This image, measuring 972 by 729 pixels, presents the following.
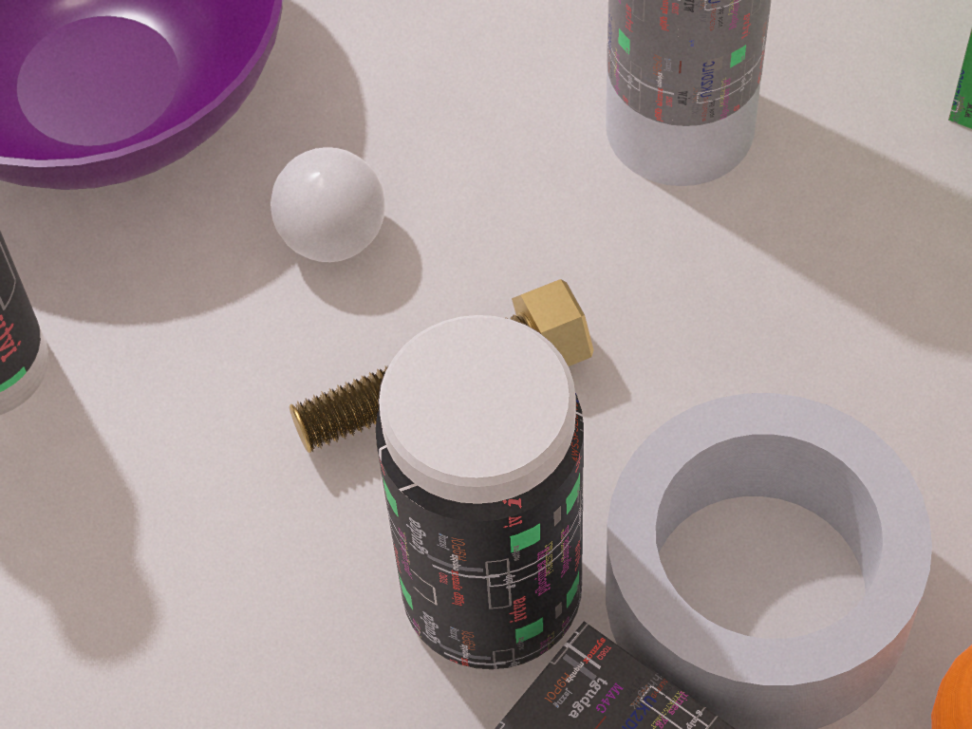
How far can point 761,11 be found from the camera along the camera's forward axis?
0.780 metres

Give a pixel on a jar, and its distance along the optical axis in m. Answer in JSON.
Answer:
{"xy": [484, 489], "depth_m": 0.633}

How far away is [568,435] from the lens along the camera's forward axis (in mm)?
641

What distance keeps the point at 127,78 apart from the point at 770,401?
310 mm

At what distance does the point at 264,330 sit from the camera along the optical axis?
0.826m

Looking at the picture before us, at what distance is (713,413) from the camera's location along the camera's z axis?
0.747 metres

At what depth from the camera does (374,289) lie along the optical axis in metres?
0.834

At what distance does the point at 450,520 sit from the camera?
2.127ft

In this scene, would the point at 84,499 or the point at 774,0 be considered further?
the point at 774,0

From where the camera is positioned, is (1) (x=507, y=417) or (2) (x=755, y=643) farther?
(2) (x=755, y=643)

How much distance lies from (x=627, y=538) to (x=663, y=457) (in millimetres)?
33

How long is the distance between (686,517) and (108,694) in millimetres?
215

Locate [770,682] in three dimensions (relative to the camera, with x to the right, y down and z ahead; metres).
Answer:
(0.092, 0.103, 0.697)

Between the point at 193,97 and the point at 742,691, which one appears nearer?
the point at 742,691

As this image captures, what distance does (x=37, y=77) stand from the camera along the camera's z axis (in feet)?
2.908

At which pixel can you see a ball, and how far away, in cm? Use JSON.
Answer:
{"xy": [327, 204], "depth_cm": 80.6}

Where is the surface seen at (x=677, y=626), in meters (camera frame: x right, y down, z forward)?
(0.063, 0.086, 0.708)

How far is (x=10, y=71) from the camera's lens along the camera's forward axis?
0.887 metres

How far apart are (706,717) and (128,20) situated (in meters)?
0.394
